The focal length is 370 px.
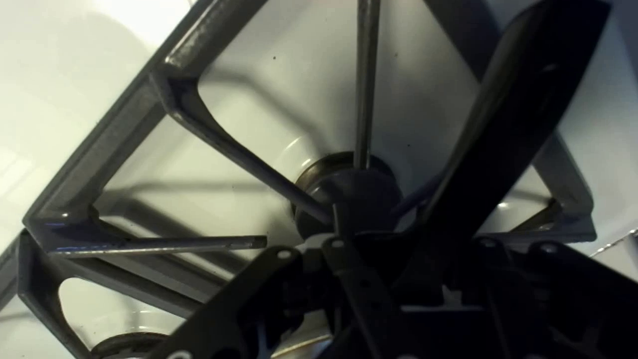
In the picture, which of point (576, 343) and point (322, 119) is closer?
point (576, 343)

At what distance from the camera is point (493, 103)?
0.273 ft

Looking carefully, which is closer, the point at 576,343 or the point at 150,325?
the point at 576,343

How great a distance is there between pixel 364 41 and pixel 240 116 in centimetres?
9.2

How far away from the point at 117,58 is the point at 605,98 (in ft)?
0.813

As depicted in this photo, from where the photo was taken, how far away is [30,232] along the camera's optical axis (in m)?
0.183

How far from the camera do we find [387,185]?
21.1 centimetres

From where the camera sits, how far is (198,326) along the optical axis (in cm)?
8.8

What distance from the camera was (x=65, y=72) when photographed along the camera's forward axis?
0.169 metres

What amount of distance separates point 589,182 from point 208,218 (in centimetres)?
24.7

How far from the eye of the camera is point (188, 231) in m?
0.247

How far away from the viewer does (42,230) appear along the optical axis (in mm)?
182

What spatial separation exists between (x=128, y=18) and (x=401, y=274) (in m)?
0.156

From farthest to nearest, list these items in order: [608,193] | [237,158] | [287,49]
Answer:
[608,193] → [287,49] → [237,158]

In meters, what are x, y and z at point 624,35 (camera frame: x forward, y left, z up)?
(0.177, -0.146, 0.071)

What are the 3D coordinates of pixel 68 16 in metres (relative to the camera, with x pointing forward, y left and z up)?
(0.156, 0.108, 0.071)

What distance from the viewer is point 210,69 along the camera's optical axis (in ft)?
0.611
